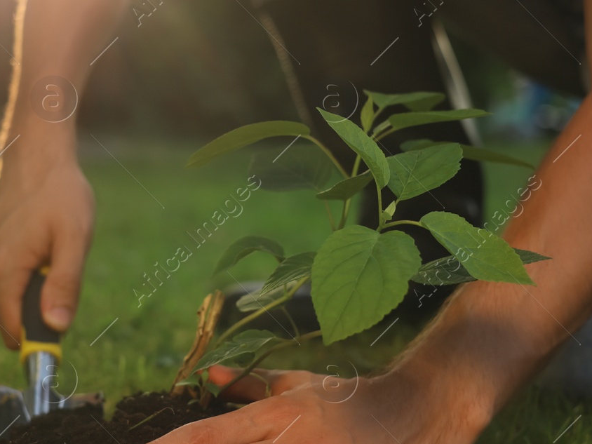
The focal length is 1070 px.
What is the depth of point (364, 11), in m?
0.92
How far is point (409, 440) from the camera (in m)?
0.55
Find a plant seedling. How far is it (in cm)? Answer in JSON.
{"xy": [351, 249], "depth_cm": 51.1}
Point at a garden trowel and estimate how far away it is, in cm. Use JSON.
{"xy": [37, 374], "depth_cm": 65.4}
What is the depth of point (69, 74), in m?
0.71
